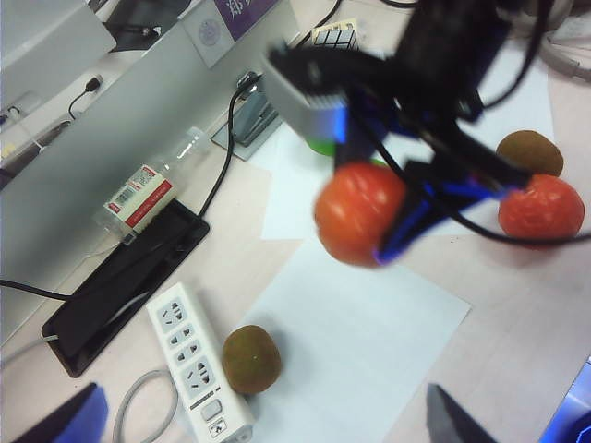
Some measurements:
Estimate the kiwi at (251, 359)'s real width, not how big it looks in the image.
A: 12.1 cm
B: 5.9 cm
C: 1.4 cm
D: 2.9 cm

B

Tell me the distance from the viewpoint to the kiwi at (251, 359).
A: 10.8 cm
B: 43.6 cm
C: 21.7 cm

B

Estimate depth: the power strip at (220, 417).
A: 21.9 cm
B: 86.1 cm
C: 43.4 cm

C

